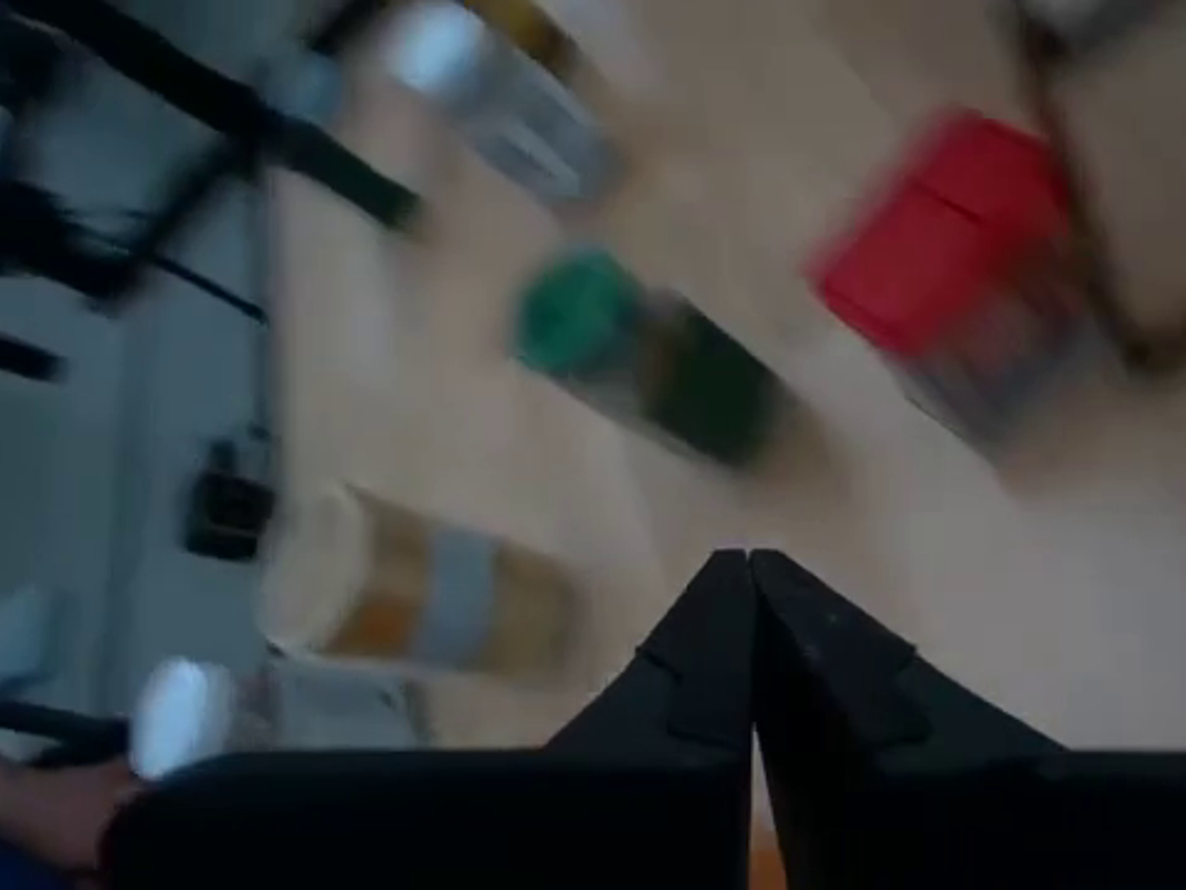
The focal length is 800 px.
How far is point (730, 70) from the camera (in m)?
0.402
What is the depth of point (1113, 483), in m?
0.241
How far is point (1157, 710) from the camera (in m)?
0.216
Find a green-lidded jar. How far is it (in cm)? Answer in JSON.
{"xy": [614, 337], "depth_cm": 24.0}
